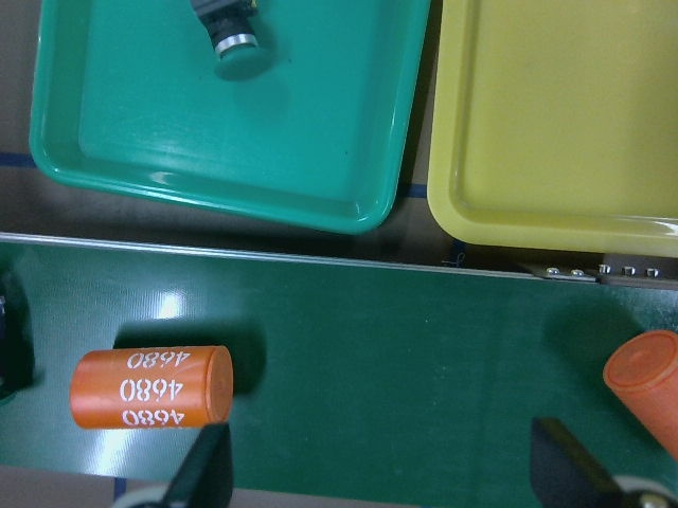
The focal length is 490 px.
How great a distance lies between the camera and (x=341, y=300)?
29.3cm

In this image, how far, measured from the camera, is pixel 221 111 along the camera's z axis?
1.143 feet

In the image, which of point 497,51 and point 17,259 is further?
point 497,51

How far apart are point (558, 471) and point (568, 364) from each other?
0.608ft

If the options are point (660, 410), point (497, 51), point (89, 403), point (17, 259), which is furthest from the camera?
point (497, 51)

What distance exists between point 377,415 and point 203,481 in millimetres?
196

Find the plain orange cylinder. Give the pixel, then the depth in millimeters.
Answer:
[647, 385], 246 millimeters

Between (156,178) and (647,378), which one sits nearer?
(647,378)

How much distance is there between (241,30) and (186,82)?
60 millimetres

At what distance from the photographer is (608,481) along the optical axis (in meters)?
0.109

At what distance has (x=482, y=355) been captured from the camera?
0.963 ft

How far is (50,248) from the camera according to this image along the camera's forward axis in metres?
0.296

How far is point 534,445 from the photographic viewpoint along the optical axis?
5.57 inches

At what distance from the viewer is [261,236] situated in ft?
1.180

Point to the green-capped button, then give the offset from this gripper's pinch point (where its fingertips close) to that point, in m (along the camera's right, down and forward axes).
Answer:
[229,28], offset (-0.083, -0.201, 0.152)

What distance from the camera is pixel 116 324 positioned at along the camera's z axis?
11.84 inches

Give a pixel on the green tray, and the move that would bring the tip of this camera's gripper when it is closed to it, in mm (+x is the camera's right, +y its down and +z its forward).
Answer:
[160,138], offset (-141, -141, 192)

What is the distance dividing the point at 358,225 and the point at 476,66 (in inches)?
5.36

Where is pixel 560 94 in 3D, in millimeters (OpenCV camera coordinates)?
(150, -109, 337)

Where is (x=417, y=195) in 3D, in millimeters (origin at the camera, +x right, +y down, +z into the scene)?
(55, -42, 352)
